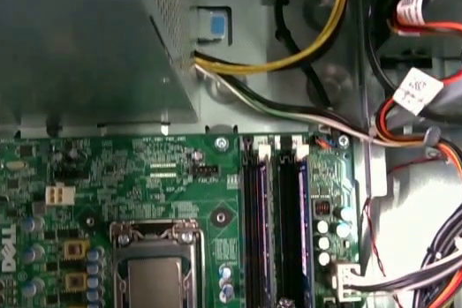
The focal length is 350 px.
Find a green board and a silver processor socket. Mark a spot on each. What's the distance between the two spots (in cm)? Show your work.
Green board: pixel (103, 173), depth ≈ 20.3 cm
Silver processor socket: pixel (155, 287), depth ≈ 19.5 cm
Gap in the image plane ≈ 7.2 cm
Depth gap = 20.3 − 19.5 = 0.8 cm
Distance = √(gap in the image plane² + depth gap²) = √(7.2² + 0.8²) = 7.2 cm
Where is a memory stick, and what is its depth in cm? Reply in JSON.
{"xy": [305, 233], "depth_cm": 18.9}
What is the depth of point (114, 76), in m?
0.135
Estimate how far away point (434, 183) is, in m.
0.228
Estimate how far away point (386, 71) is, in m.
0.220
